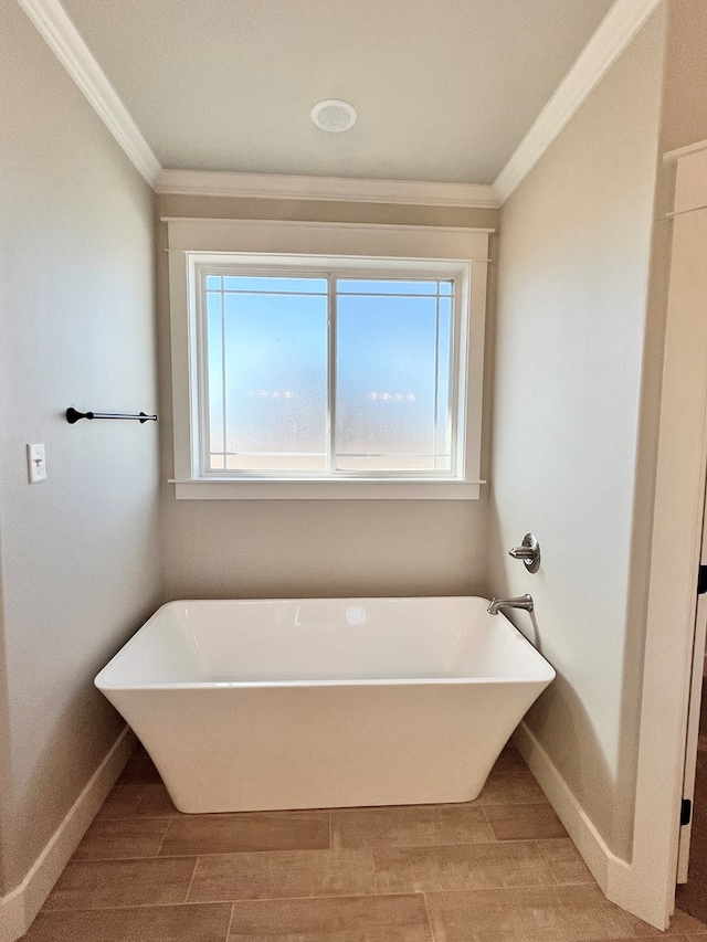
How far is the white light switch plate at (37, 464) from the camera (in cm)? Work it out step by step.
Opposite edges: (35, 444), (38, 483)
Real span: about 11.3 cm
Span in the image = sqrt((38 - 35)^2 + (483 - 444)^2) = 39 px
Focal length: about 480 px
Distance = focal length * real span / span in the image = 480 * 11.3 / 39 = 139.1 cm
